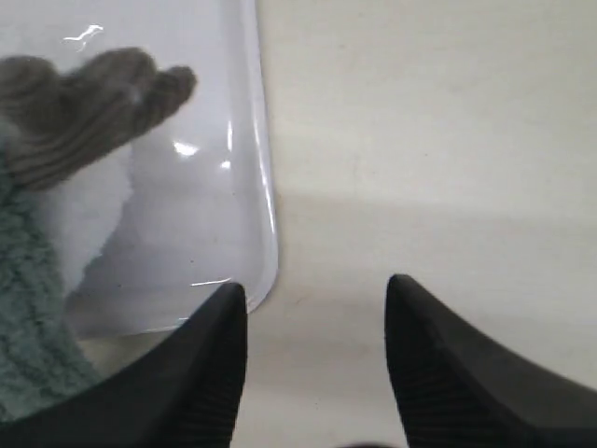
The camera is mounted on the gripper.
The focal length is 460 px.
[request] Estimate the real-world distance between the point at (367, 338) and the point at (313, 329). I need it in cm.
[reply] I'd say 2.8 cm.
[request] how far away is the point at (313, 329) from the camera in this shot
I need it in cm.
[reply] 23.5 cm or so.
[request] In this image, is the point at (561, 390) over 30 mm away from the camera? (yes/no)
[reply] Yes.
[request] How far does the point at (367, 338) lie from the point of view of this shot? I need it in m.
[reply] 0.235 m, roughly.
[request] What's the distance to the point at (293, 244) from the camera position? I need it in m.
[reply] The point at (293, 244) sits about 0.235 m away.
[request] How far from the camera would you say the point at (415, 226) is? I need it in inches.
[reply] It's about 9.2 in away.
